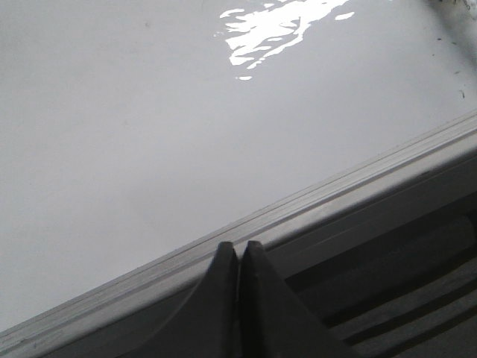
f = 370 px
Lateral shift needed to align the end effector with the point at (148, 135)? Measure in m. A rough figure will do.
About 0.05 m to the left, I think.
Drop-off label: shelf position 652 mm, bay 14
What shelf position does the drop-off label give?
The label gives a shelf position of 652 mm.
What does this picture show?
It shows a close view of a smooth, pale surface with a straight raised edge, a bright reflection near the top, and the dark tips of a gripper at the bottom.
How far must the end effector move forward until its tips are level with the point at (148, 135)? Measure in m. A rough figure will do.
Approximately 0.11 m.
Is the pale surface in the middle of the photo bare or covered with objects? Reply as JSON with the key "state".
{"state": "bare"}
